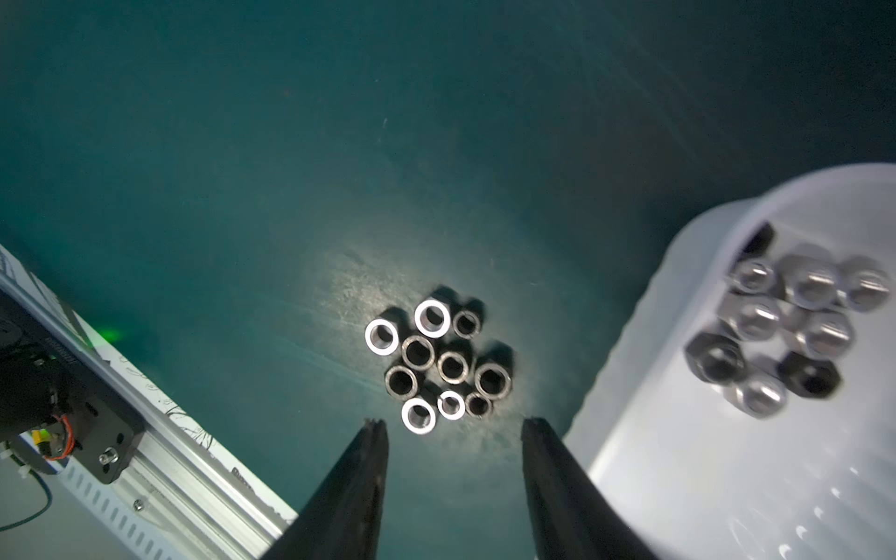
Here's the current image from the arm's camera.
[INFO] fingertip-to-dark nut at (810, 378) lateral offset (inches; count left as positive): -7.7
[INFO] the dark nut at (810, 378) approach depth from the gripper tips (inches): 2.6
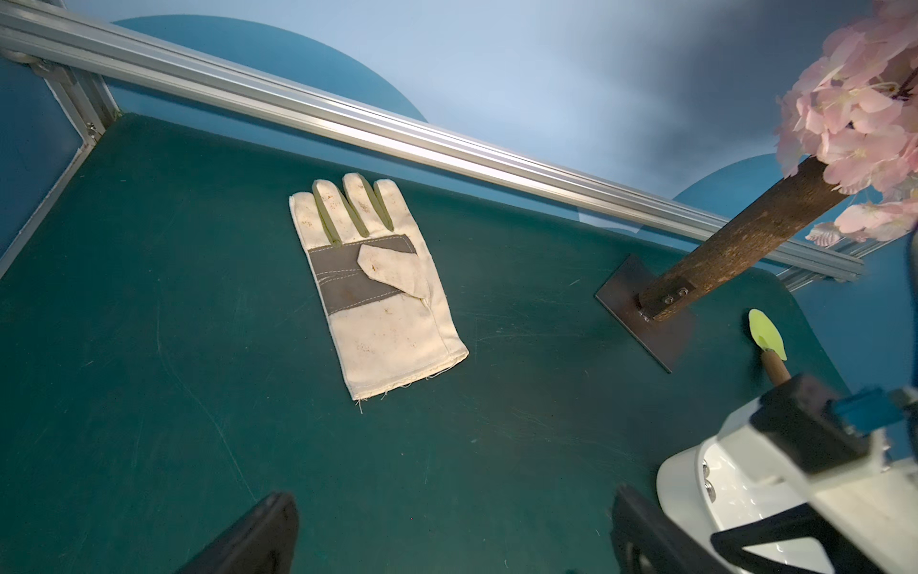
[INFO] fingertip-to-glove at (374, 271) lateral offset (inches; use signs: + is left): 3.4
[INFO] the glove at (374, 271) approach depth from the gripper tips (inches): 10.3
